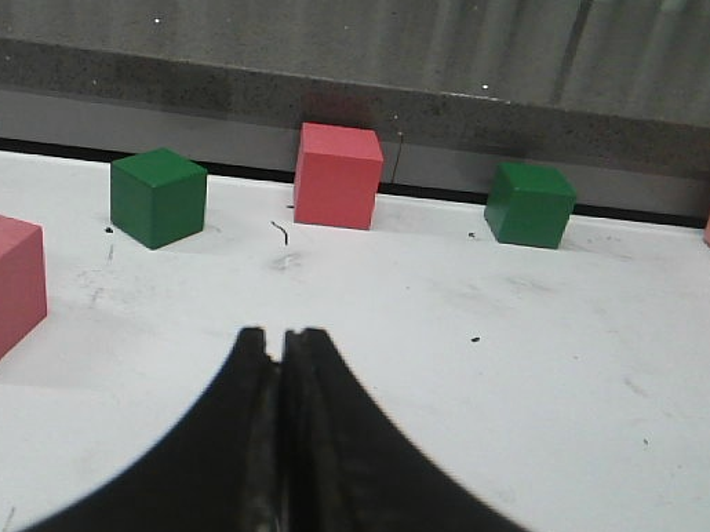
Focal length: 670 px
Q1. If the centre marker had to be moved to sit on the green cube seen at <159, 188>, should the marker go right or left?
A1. Left

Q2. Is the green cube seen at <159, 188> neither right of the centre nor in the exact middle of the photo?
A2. Yes

